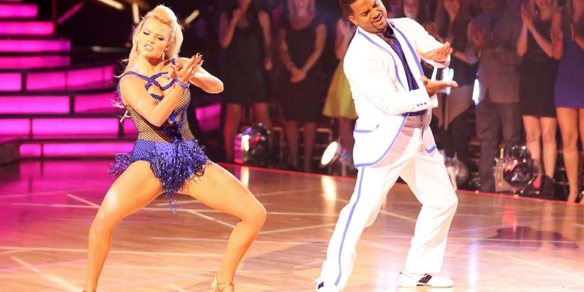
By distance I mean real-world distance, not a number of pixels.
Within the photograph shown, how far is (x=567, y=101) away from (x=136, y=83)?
8507mm

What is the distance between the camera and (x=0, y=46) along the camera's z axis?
22.7 m

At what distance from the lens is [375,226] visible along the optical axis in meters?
12.5

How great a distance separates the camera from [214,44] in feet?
68.8

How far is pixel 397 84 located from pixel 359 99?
0.71ft

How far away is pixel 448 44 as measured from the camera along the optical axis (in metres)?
7.73

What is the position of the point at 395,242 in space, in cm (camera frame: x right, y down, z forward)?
(71, 66, 1128)

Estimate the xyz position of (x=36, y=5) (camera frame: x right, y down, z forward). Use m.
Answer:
(-3.71, -2.05, 23.91)

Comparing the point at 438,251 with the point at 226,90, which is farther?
the point at 226,90

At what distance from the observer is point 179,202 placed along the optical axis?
14335mm

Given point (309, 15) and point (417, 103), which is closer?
point (417, 103)

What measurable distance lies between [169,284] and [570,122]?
7361 mm

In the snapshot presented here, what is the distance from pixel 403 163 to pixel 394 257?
2.23 meters

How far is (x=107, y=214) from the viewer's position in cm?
723

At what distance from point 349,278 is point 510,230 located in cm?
340

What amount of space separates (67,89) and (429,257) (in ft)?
47.2

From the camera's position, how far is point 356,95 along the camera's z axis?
819 centimetres

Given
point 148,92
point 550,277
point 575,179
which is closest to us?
point 148,92

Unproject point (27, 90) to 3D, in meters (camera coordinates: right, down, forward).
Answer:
(-3.43, -0.72, 21.37)

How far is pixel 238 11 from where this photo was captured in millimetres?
20059

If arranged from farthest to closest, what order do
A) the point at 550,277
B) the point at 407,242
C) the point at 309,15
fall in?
1. the point at 309,15
2. the point at 407,242
3. the point at 550,277

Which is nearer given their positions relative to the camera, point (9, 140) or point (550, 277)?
point (550, 277)

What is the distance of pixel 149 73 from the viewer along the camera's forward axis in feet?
24.7
